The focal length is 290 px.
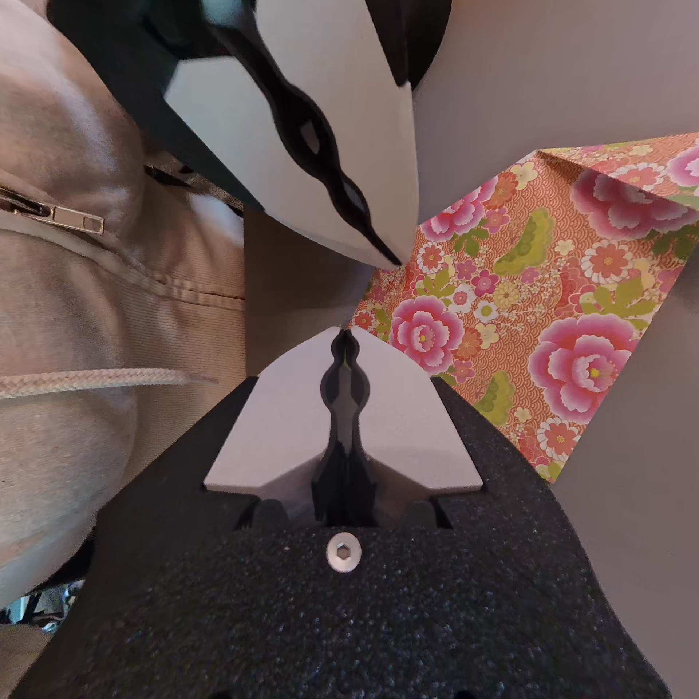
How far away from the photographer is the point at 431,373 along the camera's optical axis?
124mm

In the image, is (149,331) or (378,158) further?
(149,331)

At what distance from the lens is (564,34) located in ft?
0.334

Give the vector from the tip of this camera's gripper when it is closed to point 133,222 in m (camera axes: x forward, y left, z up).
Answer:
(0.008, 0.111, 0.058)

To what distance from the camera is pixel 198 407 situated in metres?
0.190

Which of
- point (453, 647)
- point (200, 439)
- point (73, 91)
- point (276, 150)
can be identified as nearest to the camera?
point (453, 647)

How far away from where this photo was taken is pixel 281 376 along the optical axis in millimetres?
96

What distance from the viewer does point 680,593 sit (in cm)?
8.2

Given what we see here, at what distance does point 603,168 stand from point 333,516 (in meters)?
0.174

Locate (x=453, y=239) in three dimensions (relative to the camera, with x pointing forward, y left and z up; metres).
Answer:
(0.121, -0.043, 0.045)

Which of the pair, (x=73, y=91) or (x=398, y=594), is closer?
(x=398, y=594)

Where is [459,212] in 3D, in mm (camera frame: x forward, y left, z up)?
(119, -45, 56)

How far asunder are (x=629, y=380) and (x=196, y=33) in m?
0.163

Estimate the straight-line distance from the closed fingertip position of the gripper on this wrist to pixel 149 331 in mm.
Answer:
112

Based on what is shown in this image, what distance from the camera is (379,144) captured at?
0.289 feet

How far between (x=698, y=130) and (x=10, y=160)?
218 mm

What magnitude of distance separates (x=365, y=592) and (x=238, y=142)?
121 mm

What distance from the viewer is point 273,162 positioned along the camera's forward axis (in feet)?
0.318

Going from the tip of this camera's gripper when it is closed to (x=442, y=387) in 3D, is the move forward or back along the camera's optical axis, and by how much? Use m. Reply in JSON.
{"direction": "back", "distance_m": 0.052}

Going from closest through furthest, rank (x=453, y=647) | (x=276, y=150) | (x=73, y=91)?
(x=453, y=647) < (x=276, y=150) < (x=73, y=91)

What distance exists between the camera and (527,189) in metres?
0.106

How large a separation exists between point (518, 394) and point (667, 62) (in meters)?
0.108

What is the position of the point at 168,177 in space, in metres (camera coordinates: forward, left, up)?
(0.213, 0.131, 0.125)

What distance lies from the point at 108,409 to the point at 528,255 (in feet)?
0.602

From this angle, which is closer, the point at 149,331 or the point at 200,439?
the point at 200,439

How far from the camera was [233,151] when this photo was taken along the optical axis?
0.096 metres

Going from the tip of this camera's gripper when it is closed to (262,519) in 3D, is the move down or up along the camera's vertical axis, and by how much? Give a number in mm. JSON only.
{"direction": "down", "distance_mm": 42}
